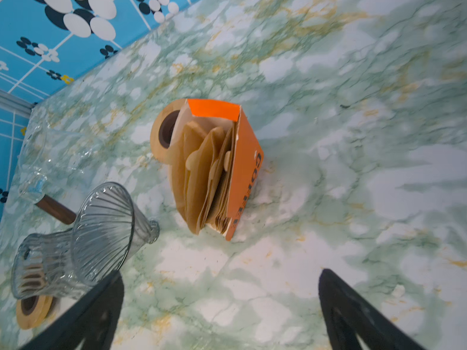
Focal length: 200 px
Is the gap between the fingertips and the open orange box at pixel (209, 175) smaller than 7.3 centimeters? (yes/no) No
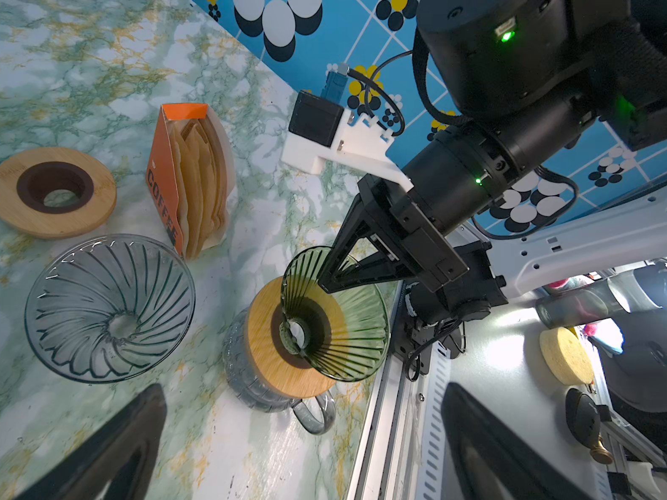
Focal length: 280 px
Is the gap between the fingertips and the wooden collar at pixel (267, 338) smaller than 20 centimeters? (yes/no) Yes
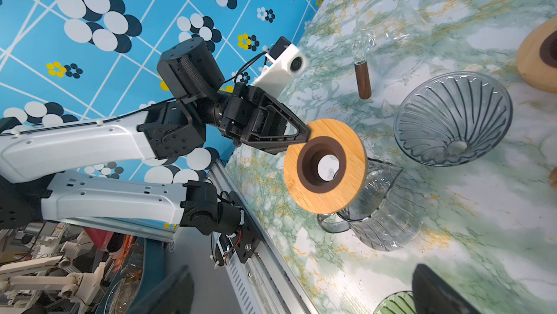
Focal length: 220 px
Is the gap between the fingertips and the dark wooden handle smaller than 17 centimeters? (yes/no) No
